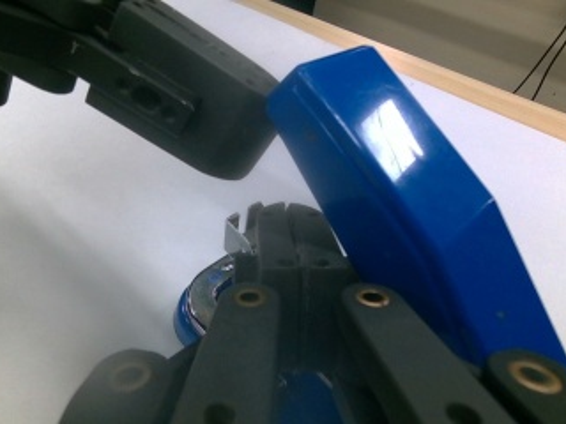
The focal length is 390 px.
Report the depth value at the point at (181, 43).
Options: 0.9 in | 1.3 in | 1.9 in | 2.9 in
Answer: 2.9 in
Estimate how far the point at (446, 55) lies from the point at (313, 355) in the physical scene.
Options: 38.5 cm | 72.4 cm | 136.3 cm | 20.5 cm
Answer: 136.3 cm
